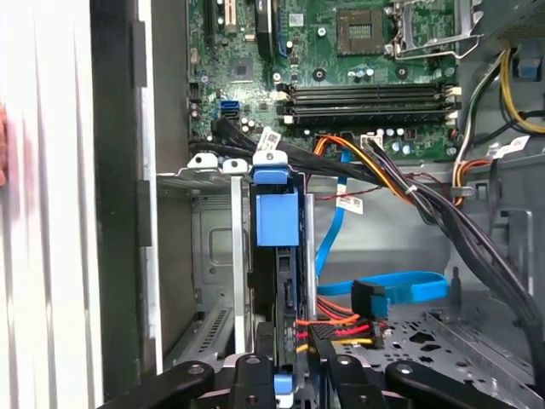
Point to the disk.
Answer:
(277, 217)

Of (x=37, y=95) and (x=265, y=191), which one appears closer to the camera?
(x=265, y=191)

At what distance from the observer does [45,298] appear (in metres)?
0.338

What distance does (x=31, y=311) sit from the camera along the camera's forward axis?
339 mm

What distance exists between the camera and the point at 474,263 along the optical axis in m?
0.206

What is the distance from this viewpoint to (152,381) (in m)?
0.102

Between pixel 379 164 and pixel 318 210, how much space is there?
86 millimetres

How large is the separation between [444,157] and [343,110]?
0.103m

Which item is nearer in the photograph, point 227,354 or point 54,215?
point 227,354

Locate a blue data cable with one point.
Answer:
(400, 285)

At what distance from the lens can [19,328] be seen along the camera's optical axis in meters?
0.339

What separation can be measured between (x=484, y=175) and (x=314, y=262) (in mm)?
172

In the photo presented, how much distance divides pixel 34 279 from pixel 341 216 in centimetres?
31.1

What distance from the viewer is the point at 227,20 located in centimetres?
29.7

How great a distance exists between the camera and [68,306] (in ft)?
1.108

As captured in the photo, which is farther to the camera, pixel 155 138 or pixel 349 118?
pixel 349 118

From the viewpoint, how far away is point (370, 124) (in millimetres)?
303

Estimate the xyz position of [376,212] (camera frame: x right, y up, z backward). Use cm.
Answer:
(10.3, -0.4, -32.8)

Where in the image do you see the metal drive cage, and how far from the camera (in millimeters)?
(209, 247), 327 millimeters

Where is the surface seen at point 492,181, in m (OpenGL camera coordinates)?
(0.161, 0.020, -0.243)
